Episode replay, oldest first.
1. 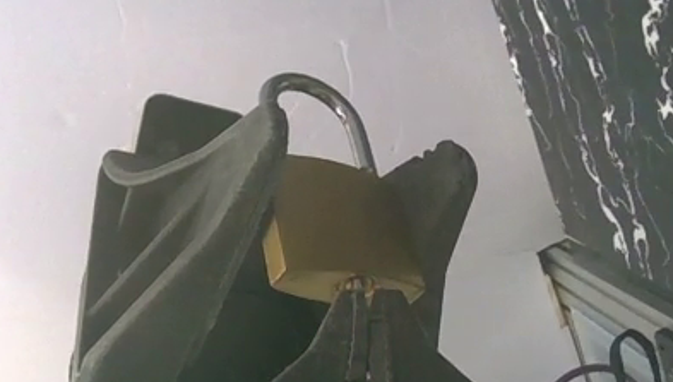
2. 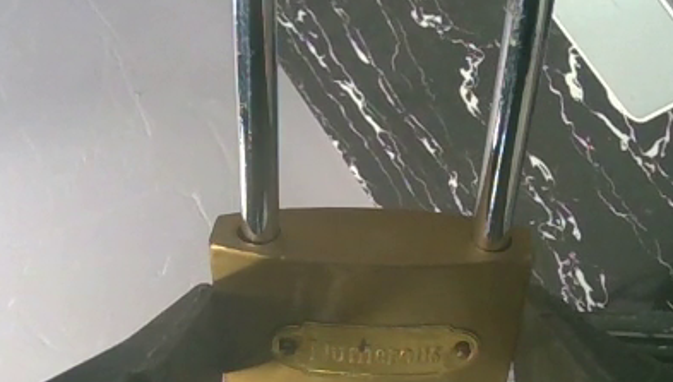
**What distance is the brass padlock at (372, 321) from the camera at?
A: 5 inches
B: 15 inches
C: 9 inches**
A

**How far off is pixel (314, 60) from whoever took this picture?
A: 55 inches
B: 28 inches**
B

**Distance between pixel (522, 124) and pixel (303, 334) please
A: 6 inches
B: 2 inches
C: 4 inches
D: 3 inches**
B

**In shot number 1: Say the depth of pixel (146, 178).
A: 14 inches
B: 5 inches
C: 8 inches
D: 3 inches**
C

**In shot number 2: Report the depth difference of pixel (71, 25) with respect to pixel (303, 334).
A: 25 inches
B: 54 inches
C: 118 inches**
A

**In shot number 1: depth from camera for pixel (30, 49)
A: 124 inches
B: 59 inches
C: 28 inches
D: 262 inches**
C

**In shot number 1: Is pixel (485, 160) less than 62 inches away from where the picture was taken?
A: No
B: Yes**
B

